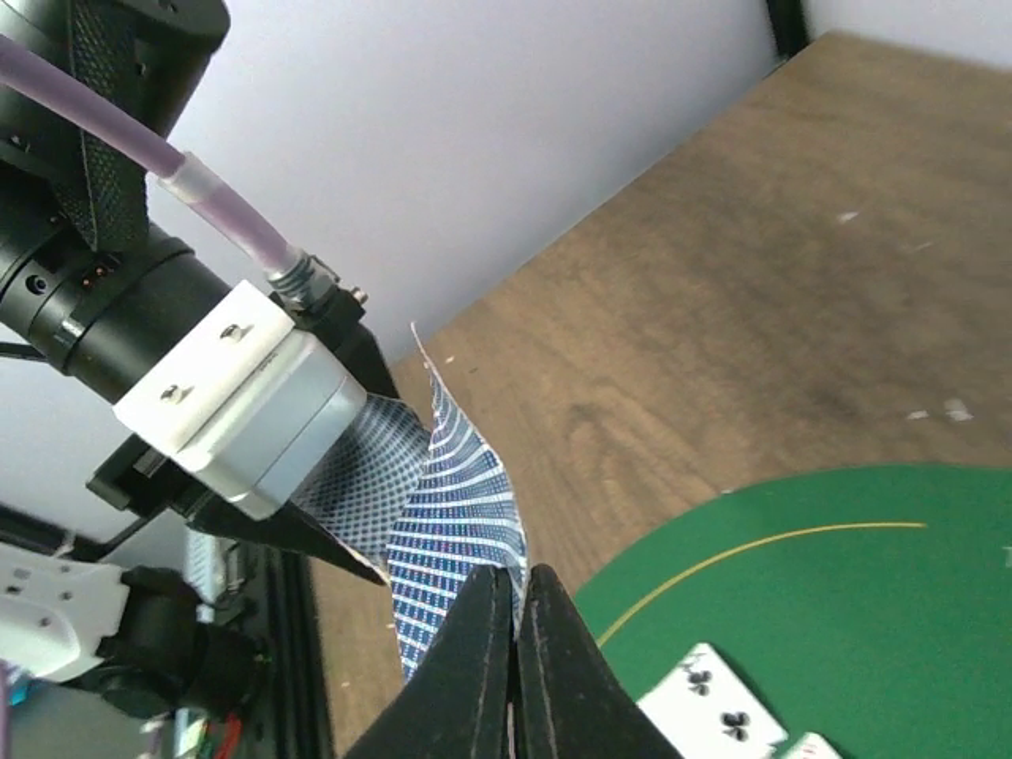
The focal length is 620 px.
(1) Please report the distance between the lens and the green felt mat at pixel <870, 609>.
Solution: 319 mm
